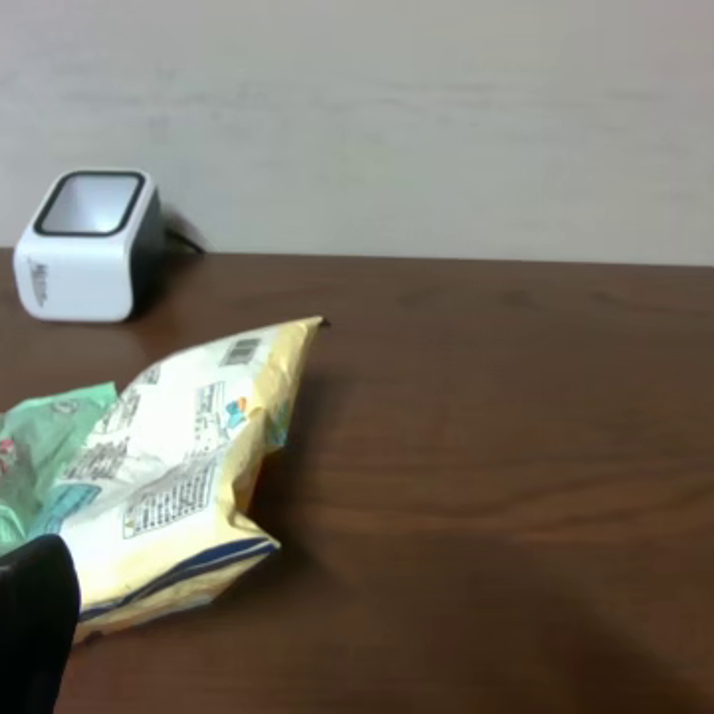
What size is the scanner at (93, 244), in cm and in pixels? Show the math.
Physical size ≈ 11.3 cm
Endpoints: (19, 242), (165, 247)
Apparent size = √((165 − 19)² + (247 − 242)²) = 146 px
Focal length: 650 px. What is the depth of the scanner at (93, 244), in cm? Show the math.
Depth = focal length × physical size / apparent size = 650 × 11.3 / 146 = 50.3 cm
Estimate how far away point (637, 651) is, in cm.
26.3
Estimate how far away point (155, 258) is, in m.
0.54
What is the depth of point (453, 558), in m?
0.30
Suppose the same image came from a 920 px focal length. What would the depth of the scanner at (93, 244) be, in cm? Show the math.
Depth = focal length × physical size / apparent size = 920 × 11.3 / 146 = 71.2 cm
